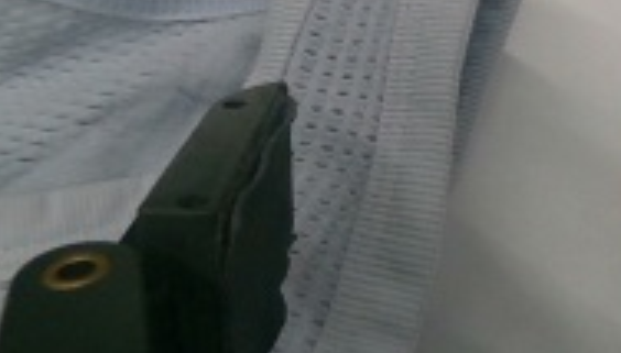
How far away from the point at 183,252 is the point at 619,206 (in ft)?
0.308

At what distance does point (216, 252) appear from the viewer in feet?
0.233

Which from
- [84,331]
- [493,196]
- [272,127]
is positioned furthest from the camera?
[493,196]

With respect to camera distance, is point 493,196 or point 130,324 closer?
point 130,324

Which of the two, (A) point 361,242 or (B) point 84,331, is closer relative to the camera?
(B) point 84,331

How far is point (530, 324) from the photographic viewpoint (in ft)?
0.412

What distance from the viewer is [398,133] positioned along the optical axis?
10.0cm

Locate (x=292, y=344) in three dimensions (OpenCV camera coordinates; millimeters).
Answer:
(-2, 22, 101)

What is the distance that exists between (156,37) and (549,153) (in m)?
0.083

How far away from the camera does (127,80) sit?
14.1cm

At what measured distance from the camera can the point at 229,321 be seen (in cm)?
7.2

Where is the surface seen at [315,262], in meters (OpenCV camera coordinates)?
(0.001, 0.012, 0.102)

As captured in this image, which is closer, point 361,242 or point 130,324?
point 130,324

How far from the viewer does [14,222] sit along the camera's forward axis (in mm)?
127

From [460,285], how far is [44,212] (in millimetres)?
72

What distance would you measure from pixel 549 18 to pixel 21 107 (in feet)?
0.359

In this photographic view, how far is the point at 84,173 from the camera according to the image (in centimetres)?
13.5

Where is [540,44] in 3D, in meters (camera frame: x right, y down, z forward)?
(0.050, -0.028, 0.149)

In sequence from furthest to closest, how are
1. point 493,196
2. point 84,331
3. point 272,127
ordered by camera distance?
point 493,196 → point 272,127 → point 84,331

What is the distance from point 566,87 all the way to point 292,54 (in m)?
0.066

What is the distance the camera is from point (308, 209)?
0.103 metres

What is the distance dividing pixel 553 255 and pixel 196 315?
80 mm

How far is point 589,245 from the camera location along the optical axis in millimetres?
130
